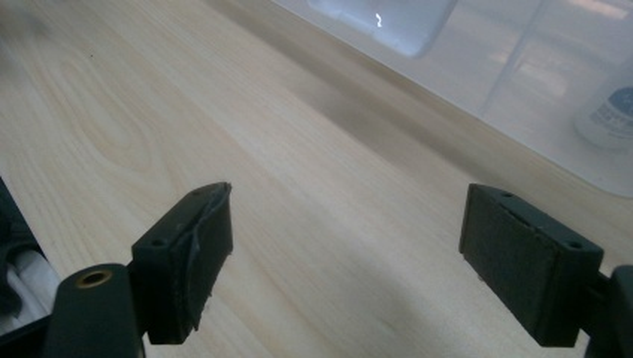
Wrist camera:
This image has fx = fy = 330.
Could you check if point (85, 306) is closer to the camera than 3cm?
no
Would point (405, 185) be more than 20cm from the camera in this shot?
no
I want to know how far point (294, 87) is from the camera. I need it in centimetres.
20.5cm
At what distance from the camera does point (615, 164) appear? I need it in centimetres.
16.7cm
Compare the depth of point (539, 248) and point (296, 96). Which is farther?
point (296, 96)
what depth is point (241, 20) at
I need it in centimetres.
23.9cm
